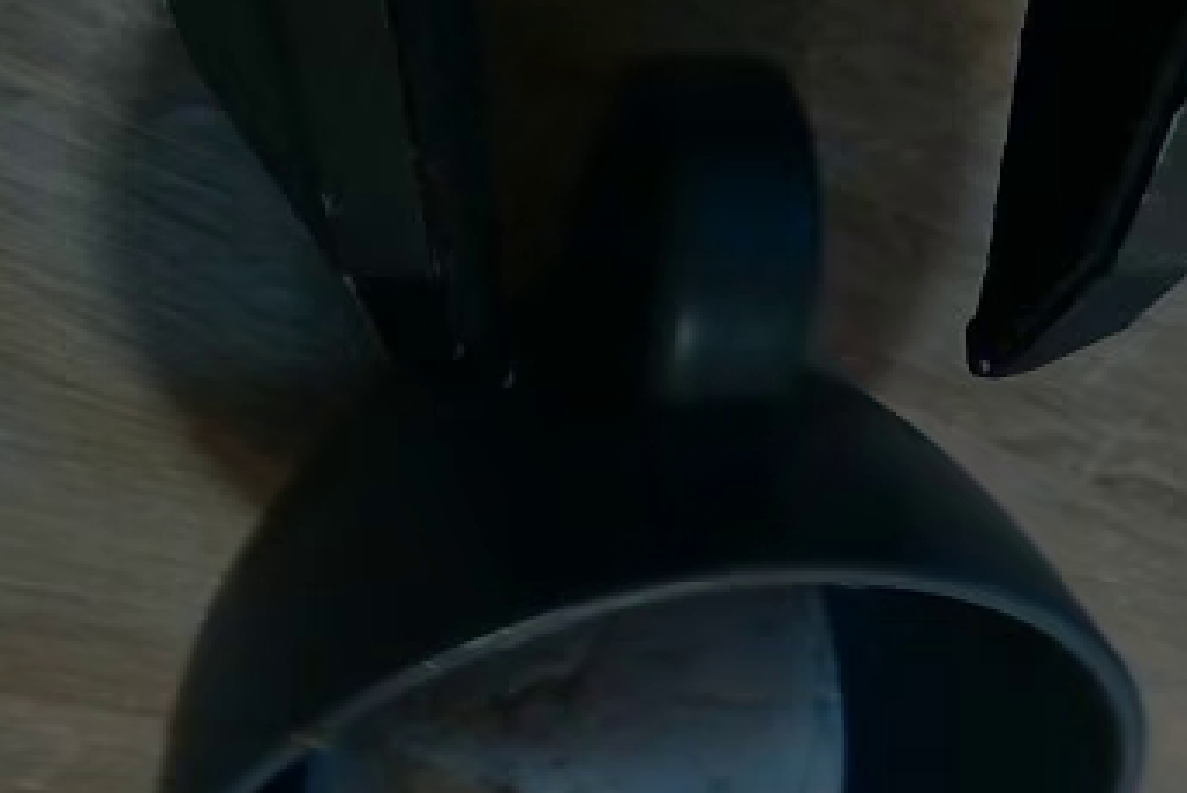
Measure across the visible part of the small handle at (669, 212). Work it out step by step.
True size ≈ 2.5 cm
Opposite edges: (669, 60), (669, 399)
Size in the image = 399 - 60 = 339 px
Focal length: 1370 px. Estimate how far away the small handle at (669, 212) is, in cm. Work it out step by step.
Distance = focal length * true size / size in the image = 1370 * 2.5 / 339 = 10.1 cm
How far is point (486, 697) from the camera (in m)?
0.115
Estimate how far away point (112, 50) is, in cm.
11.4
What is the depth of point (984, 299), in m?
0.101
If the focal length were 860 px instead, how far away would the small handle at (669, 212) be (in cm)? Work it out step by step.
Distance = focal length * true size / size in the image = 860 * 2.5 / 339 = 6.3 cm
